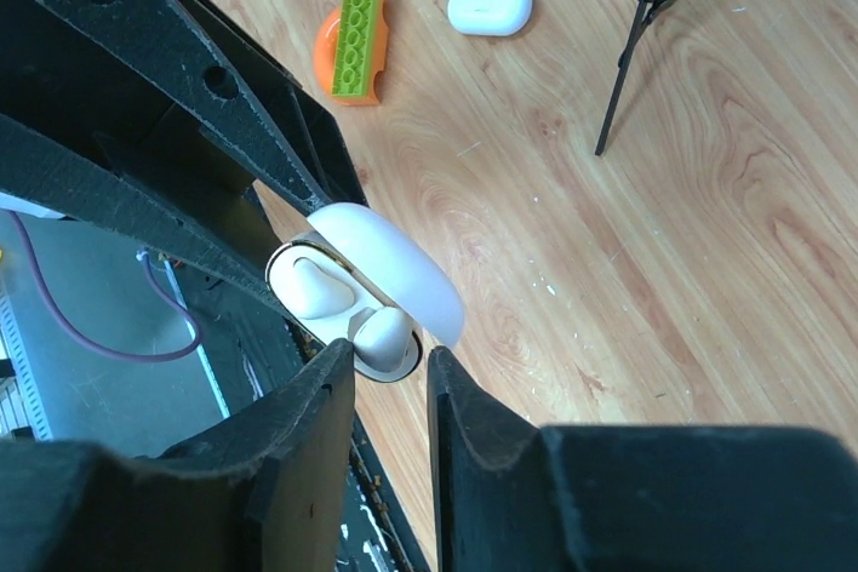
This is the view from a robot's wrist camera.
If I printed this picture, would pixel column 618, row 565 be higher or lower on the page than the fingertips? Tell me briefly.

In the picture, pixel column 618, row 565 appears lower than the fingertips.

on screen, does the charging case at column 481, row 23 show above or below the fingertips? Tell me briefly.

The charging case at column 481, row 23 appears above the fingertips in the frame.

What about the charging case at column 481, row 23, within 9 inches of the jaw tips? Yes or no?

No

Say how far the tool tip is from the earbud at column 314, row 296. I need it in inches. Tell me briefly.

About 1.1 inches straight-line.

